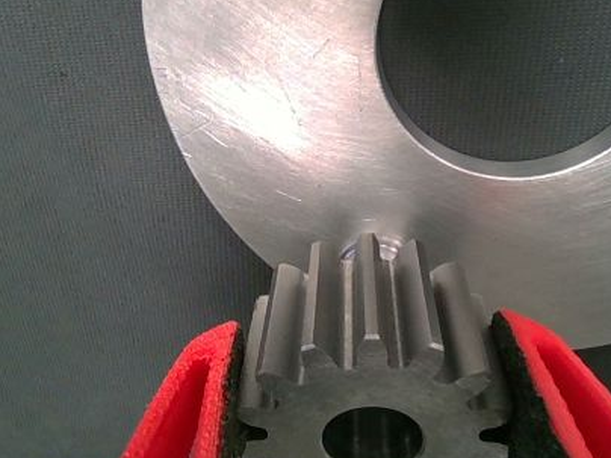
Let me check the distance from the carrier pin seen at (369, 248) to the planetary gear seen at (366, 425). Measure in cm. 2.9 cm
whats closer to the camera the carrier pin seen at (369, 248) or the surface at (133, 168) the carrier pin seen at (369, 248)
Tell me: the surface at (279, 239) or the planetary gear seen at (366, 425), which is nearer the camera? the planetary gear seen at (366, 425)
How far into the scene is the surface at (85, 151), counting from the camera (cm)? 13.2 cm
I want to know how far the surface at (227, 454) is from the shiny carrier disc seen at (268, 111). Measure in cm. 6.4 cm
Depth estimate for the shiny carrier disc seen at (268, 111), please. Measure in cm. 11.3 cm
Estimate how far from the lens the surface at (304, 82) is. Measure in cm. 10.9 cm
